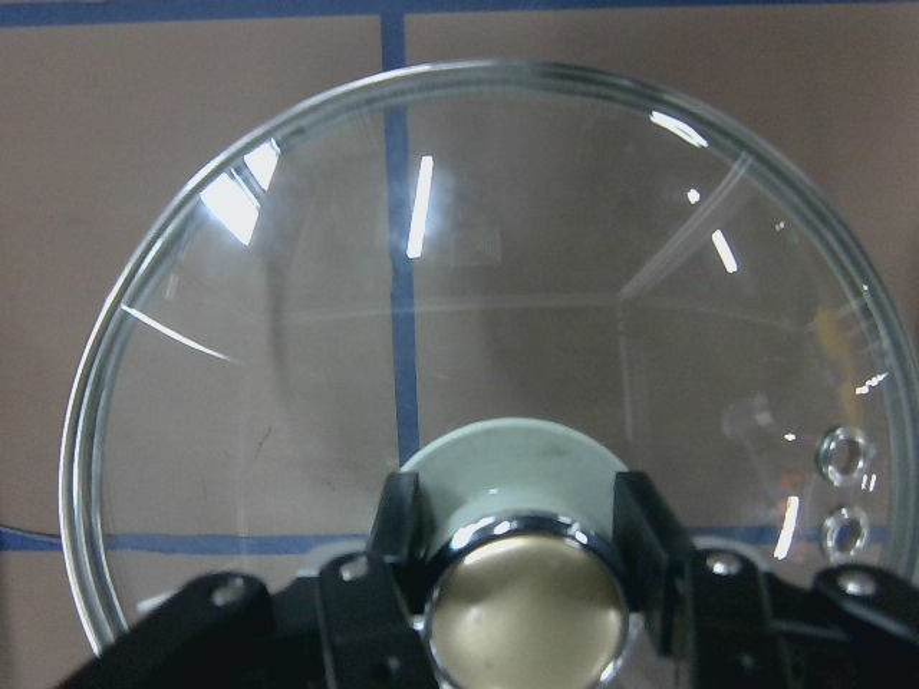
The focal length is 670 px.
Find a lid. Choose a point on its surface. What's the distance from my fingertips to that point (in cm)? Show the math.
Where the fingertips would meet: pixel (519, 505), depth ≈ 15.9 cm
Lid: pixel (445, 247), depth ≈ 28.4 cm
Ahead = object depth - fingertip depth = 28.4 - 15.9 = 12.5 cm
Right of the fingertips ≈ -2.2 cm
Down from the fingertips ≈ -7.9 cm
Straight-line distance = sqrt(ahead^2 + right^2 + down^2) = sqrt(12.5^2 + (-2.2)^2 + (-7.9)^2) = 14.9 cm
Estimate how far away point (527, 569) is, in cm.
12.5
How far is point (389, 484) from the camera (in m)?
0.144
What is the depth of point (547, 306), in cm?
29.2
